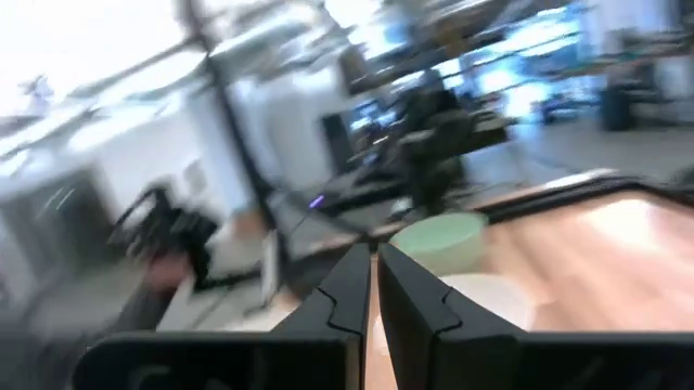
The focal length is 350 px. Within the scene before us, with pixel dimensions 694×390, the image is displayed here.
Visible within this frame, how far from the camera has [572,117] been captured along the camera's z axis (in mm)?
3772

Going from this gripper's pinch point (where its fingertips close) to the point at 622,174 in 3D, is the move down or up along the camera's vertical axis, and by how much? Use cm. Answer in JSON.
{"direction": "up", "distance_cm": 6.3}

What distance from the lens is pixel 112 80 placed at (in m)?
3.44

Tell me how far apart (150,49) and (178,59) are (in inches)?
10.59

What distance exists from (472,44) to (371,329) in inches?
152.82

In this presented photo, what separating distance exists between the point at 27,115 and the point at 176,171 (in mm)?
1434

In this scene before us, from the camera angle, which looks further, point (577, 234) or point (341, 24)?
point (341, 24)

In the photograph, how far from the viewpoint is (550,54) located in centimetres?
368.5

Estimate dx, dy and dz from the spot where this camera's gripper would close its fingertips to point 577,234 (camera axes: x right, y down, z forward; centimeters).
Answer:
(36.3, 4.2, 45.2)

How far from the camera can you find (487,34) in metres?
3.67

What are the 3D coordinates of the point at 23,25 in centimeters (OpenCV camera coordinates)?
(-296.8, -158.4, 323.2)

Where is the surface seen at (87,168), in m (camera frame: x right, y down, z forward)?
(-2.585, -0.286, 3.501)

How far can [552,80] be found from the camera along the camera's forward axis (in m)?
3.72

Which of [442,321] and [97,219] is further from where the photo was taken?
[97,219]

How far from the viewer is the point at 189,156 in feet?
11.84

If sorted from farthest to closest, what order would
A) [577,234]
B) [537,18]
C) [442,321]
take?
1. [537,18]
2. [577,234]
3. [442,321]

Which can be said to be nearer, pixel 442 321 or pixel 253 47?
pixel 442 321

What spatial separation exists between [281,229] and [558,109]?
3.99 m

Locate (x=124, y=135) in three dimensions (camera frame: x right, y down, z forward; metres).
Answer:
(-2.226, -0.615, 3.525)

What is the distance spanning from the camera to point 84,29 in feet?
10.88

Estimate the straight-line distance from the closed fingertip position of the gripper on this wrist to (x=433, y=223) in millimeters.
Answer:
571

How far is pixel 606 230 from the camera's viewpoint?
0.54 m

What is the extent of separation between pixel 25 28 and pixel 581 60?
542.6cm

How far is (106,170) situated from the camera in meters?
3.53

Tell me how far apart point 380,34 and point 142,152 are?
2.71 metres

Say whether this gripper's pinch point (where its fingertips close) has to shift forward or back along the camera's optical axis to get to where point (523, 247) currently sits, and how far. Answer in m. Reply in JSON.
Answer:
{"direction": "forward", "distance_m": 0.475}

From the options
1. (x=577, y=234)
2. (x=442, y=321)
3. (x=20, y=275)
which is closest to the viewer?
(x=442, y=321)
